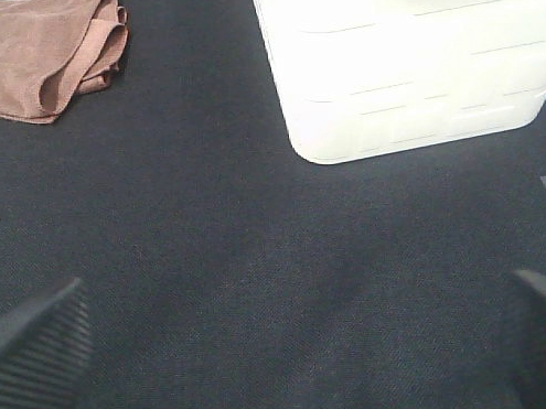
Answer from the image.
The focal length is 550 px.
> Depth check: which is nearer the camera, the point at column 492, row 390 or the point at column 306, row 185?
the point at column 492, row 390
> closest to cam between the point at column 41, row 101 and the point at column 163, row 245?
the point at column 163, row 245
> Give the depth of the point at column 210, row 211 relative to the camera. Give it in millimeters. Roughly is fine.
434 mm
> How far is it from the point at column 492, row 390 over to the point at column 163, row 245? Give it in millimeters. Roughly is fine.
243 mm
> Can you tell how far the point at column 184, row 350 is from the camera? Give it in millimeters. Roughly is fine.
371 mm
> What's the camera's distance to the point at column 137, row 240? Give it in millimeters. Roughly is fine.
424 mm
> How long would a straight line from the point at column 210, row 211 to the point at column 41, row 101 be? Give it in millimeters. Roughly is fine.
204 mm
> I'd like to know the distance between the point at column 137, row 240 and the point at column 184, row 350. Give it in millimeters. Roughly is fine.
97 mm
